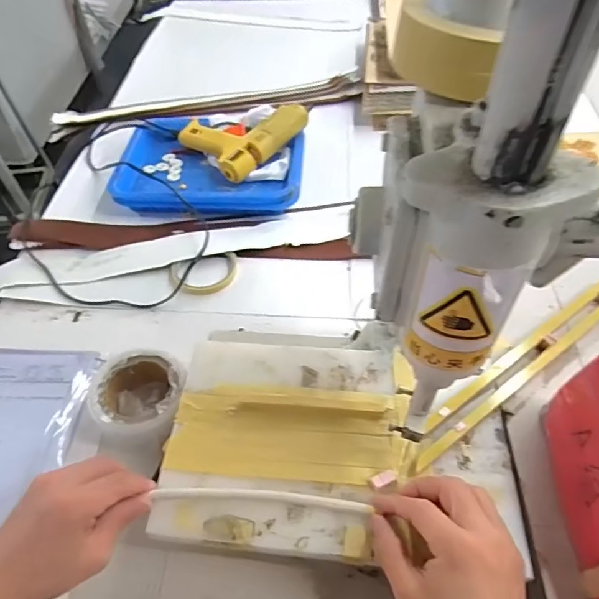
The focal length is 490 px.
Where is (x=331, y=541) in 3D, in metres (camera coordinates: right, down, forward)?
(0.025, 0.191, 0.379)

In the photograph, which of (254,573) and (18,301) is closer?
(254,573)

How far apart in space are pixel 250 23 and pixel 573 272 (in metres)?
1.015

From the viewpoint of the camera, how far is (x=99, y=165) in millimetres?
816

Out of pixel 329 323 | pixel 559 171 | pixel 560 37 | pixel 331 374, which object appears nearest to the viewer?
pixel 560 37

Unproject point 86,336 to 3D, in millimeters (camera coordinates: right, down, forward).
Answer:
(-263, 45, 585)

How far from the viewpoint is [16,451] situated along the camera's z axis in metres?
0.477

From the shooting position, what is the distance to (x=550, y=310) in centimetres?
53.4

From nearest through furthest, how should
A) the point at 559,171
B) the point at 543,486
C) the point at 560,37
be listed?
the point at 560,37, the point at 559,171, the point at 543,486

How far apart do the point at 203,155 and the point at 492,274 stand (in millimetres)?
642

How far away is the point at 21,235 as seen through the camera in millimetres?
666

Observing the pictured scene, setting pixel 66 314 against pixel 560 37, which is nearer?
pixel 560 37

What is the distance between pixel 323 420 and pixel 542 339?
0.232 metres

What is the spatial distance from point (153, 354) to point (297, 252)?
0.835ft

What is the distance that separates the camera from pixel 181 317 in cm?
60.8

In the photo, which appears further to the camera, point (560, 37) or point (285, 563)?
point (285, 563)

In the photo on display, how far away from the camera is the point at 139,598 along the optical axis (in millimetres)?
400

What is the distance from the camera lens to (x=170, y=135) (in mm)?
823

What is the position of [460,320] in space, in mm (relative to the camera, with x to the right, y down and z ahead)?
(88, 12, 277)

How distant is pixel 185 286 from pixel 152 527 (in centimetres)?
31.2

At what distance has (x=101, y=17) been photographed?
2303 mm

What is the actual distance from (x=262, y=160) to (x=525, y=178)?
57.2cm

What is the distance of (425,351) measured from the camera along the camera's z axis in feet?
1.013
